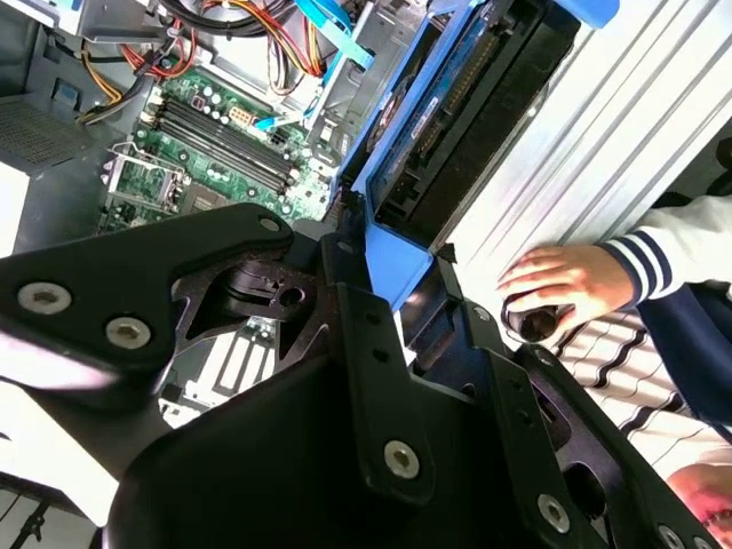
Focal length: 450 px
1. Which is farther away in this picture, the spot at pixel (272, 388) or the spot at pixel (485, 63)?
the spot at pixel (485, 63)
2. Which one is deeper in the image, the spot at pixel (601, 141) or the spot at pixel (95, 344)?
the spot at pixel (601, 141)
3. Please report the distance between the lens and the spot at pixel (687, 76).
roughly 43.0 cm
